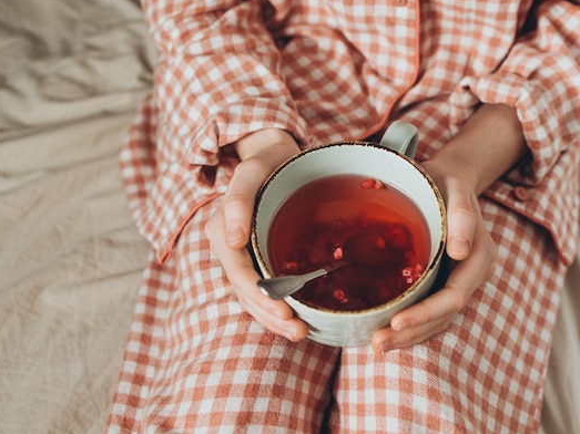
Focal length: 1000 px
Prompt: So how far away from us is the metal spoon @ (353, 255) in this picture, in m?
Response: 0.511 meters

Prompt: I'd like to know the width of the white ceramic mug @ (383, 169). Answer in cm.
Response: 9.9 centimeters

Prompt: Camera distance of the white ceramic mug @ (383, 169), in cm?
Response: 52.7 centimeters

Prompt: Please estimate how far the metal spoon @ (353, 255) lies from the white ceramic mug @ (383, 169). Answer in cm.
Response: 5.0 centimeters

